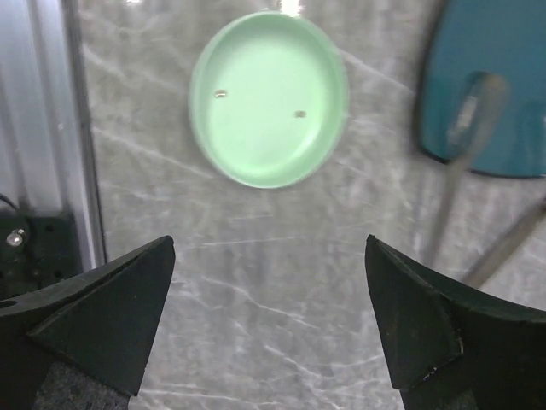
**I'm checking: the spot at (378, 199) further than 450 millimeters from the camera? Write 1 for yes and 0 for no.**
0

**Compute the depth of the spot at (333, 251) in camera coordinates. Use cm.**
31.2 centimeters

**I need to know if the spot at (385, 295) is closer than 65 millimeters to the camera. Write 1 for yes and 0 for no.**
0

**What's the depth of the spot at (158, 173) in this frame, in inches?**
10.2 inches

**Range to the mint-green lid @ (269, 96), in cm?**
24.2 centimeters

